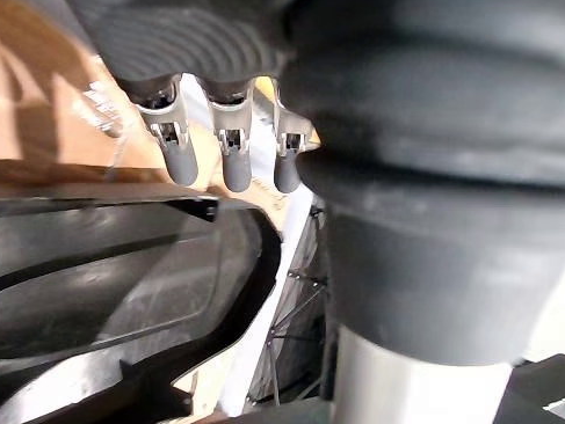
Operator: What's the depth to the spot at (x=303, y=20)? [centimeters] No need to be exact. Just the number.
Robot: 6
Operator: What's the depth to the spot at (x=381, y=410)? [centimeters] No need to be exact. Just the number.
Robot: 6
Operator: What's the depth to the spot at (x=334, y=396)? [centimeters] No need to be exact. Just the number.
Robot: 8
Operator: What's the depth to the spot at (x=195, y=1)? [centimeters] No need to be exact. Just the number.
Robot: 7
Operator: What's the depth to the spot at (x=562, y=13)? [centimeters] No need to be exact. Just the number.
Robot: 4
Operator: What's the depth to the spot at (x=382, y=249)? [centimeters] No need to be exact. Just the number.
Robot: 6
